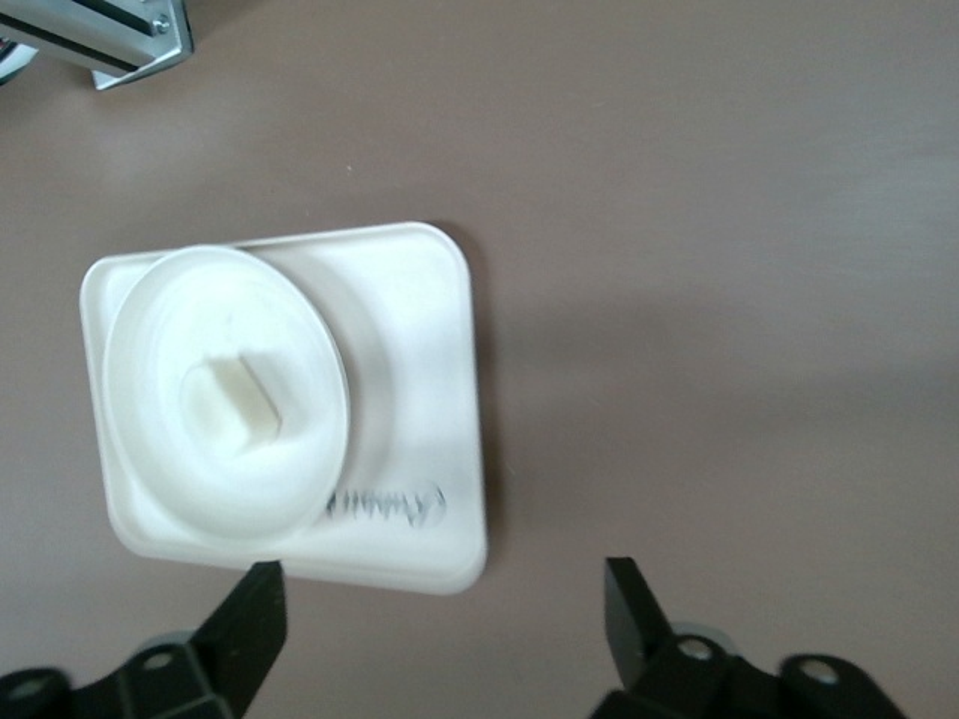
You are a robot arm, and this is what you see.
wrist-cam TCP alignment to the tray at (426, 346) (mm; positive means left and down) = (21, -47)
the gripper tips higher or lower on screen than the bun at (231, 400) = lower
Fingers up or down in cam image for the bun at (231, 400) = up
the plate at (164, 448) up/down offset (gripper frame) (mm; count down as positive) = 35
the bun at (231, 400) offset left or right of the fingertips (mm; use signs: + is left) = 145
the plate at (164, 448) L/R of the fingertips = left
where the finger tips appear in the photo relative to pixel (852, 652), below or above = above
